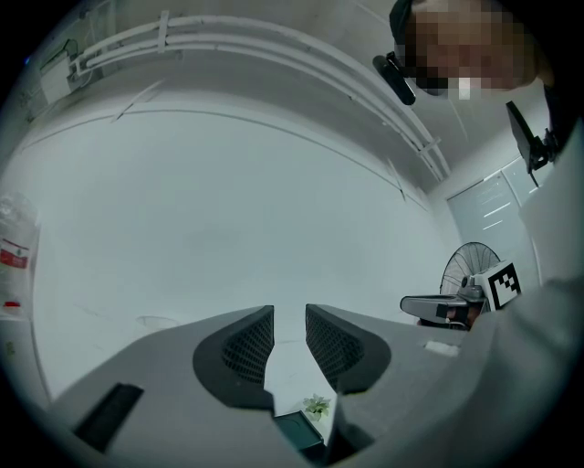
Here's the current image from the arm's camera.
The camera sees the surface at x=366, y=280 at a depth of 24.4in.
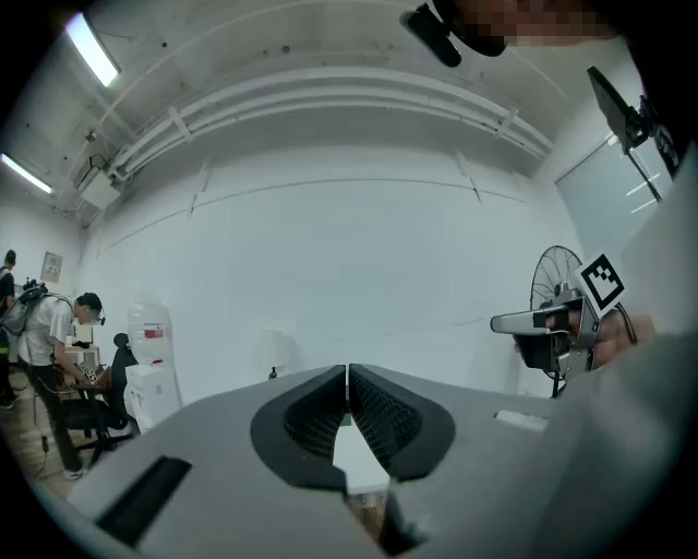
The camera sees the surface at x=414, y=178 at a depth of 47.6in.
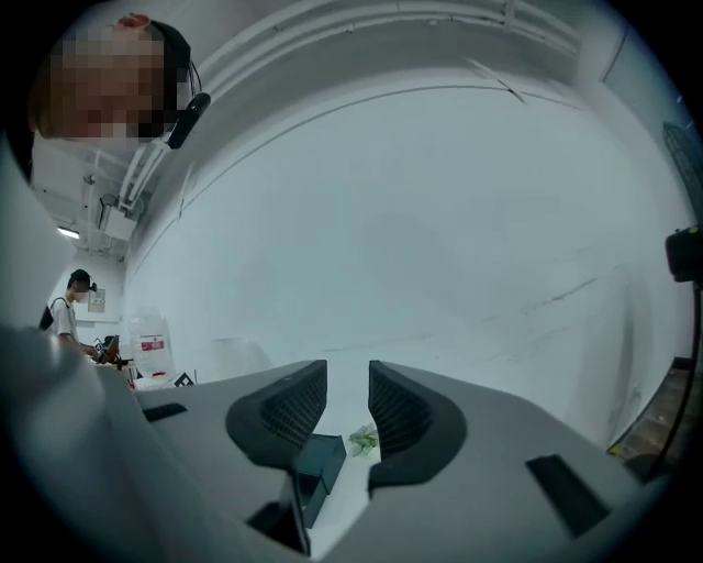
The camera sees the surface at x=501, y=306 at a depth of 14.2in.
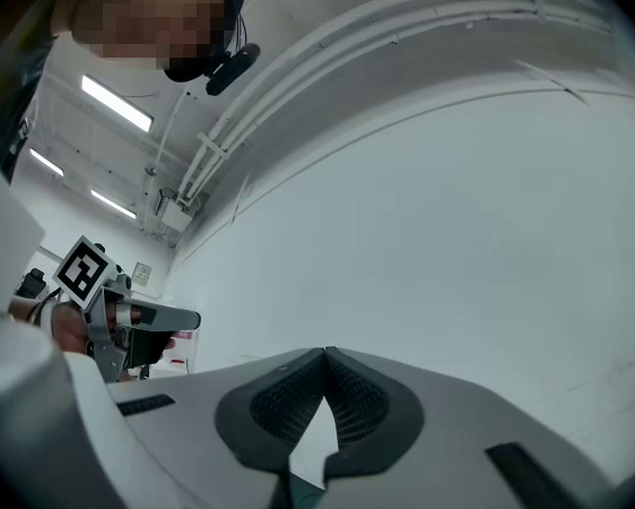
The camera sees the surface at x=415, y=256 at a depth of 16.7in.
